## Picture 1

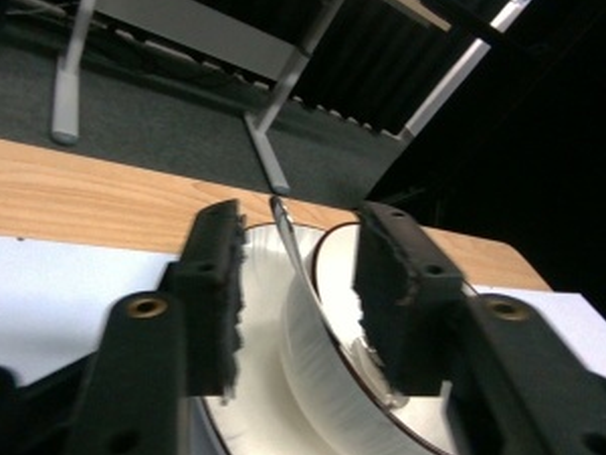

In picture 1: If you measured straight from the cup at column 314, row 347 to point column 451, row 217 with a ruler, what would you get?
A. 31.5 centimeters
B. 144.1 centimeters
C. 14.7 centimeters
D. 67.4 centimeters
B
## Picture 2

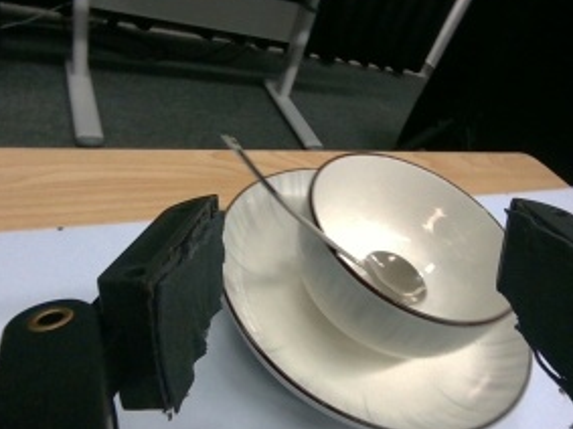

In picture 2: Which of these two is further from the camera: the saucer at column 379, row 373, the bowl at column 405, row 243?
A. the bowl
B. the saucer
A
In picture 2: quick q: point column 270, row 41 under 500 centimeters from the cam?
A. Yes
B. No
A
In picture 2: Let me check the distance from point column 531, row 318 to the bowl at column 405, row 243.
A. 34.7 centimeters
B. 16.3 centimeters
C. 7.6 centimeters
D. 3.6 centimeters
B
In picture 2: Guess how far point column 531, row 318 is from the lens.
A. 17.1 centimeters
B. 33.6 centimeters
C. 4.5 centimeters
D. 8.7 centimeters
D
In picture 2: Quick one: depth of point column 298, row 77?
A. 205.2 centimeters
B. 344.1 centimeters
A
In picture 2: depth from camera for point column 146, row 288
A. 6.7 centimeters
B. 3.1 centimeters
A
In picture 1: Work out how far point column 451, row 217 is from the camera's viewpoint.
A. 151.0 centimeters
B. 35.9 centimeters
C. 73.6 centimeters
A
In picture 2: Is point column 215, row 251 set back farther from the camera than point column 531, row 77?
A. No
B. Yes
A
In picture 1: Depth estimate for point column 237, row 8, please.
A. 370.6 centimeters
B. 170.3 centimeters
B
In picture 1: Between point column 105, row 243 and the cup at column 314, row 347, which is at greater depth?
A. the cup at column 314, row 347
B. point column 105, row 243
B
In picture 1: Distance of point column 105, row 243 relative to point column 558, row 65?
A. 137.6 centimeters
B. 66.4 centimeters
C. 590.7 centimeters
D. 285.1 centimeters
A
